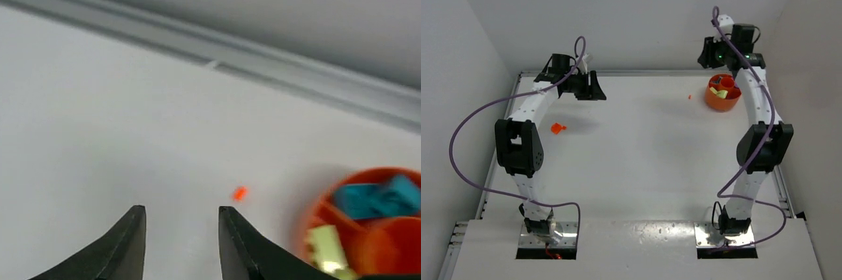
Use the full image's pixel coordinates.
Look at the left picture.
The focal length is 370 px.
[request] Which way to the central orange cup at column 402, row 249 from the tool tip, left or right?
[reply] Right.
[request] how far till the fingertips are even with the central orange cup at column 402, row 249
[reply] 6.6 cm.
